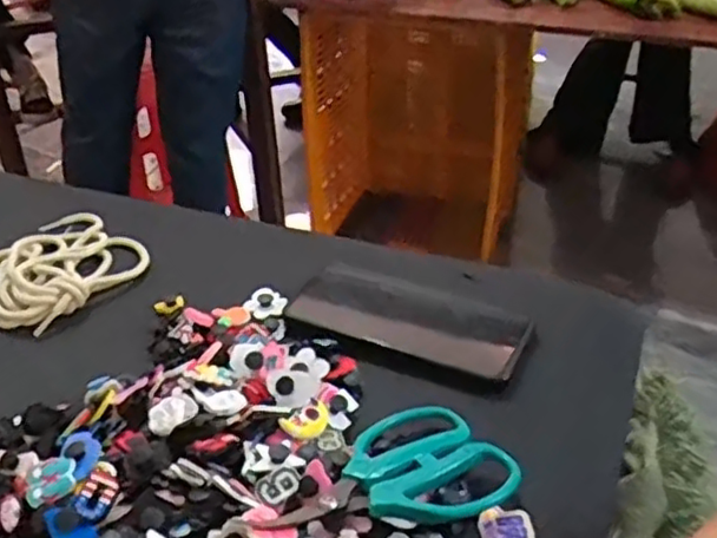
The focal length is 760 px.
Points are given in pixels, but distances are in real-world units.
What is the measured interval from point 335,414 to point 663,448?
47.2 cm

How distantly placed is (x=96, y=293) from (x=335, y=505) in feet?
0.926

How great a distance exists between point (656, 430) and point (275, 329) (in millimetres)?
443

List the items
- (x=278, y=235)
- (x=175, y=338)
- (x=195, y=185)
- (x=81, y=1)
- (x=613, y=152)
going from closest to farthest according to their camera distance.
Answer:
1. (x=175, y=338)
2. (x=278, y=235)
3. (x=81, y=1)
4. (x=195, y=185)
5. (x=613, y=152)

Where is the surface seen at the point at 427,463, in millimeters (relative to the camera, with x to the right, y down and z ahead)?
(37, 104, 405)

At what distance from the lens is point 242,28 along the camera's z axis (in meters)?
1.648

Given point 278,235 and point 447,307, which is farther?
point 278,235

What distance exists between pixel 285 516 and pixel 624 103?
2.458 meters

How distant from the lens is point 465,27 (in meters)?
1.696

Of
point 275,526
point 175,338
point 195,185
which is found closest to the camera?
point 275,526

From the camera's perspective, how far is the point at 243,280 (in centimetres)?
57.5

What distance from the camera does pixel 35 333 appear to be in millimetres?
536

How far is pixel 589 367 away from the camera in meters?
0.503

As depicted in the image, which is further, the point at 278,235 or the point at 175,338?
the point at 278,235

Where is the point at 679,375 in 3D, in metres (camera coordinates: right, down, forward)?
(0.697, 0.232, 1.655)

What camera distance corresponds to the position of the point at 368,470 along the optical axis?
40.3cm

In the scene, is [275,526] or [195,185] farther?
[195,185]

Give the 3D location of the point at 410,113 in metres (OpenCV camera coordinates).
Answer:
(0.140, -0.414, 2.023)

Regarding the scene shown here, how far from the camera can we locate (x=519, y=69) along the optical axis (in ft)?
6.389

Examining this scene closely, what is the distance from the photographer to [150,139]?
2.122m

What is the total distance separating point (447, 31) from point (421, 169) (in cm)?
43.5

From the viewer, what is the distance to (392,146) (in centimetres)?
210.6

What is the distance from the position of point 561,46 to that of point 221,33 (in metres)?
1.621
